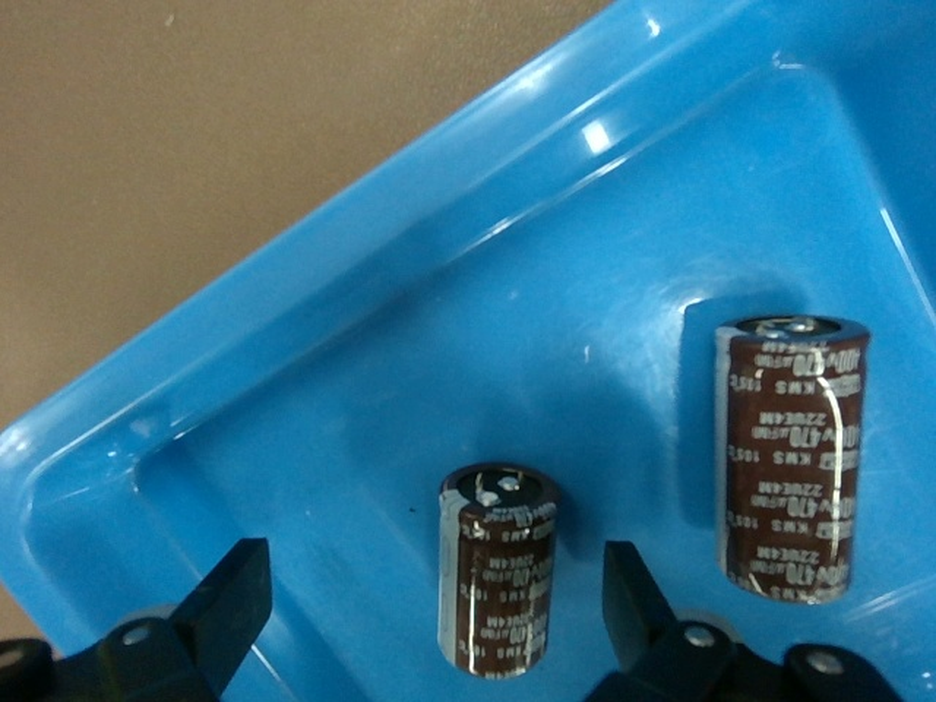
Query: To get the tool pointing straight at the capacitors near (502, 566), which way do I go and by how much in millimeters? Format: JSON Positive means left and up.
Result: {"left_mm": -17, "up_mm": 16}
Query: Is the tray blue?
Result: Yes, the tray is blue.
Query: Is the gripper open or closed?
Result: The gripper is open.
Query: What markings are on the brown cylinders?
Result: Rows of printed pale lettering
